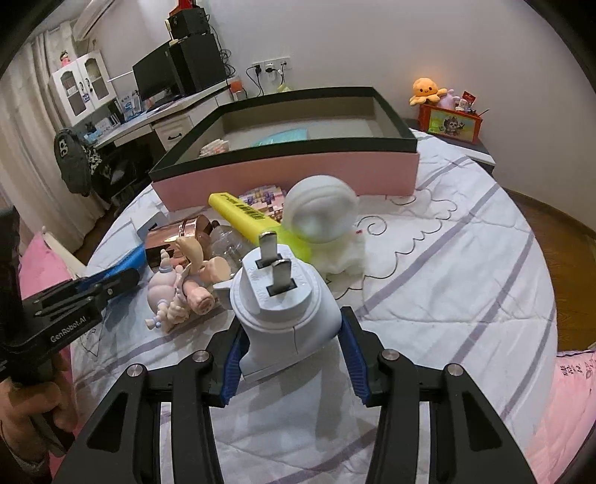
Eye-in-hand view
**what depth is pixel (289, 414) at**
Roughly 10.9 cm from the viewpoint.

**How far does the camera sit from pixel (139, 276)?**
Around 17.9 cm.

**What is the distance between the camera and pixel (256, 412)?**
Somewhere near 11.2 cm.

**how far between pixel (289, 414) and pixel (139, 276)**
I'd say 17.4 cm.

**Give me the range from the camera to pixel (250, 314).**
Pixel (250, 314) sits about 8.5 cm away.

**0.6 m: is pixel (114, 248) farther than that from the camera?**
nope

